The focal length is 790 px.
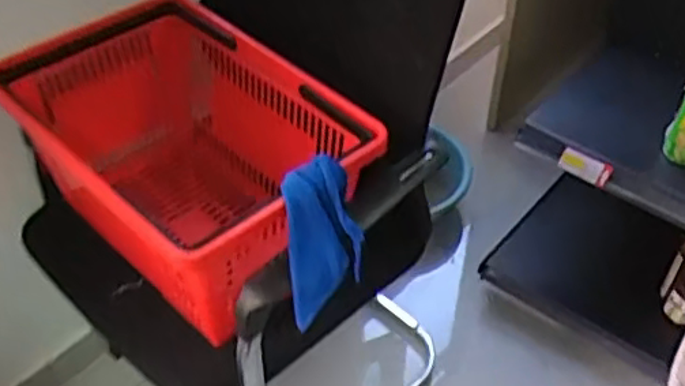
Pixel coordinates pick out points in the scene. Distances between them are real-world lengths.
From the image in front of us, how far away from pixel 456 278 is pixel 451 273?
1.65 inches

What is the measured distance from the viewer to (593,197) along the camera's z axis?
5.304 ft

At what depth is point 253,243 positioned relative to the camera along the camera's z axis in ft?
3.445

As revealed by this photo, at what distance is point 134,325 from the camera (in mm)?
1063

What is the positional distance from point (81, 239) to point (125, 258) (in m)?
0.090

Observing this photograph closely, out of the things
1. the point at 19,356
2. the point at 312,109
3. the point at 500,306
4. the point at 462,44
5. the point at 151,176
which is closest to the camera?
the point at 312,109

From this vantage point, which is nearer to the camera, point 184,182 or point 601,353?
point 184,182

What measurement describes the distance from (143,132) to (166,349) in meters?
0.346

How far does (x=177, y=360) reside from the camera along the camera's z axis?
3.384 ft

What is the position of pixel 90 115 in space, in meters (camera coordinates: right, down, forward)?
(-0.365, -0.112, 1.160)

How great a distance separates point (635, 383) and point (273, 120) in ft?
2.738

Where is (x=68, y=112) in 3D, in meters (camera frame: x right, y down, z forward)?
(-0.391, -0.114, 1.143)

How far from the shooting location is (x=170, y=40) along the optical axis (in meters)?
1.149

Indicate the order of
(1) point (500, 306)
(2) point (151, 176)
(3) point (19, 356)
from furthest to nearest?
(1) point (500, 306) > (3) point (19, 356) > (2) point (151, 176)

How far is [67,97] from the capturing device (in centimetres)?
112.7

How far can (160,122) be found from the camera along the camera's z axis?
1197 millimetres

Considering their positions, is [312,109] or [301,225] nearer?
[301,225]

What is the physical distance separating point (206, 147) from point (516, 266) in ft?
2.296

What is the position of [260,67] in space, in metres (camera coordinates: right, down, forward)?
(-0.111, -0.171, 1.089)

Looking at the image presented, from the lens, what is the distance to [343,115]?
3.257 feet

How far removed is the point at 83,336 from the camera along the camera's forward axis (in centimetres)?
136.1

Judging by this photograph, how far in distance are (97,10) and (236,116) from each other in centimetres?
29.4

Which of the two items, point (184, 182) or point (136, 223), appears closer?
point (136, 223)
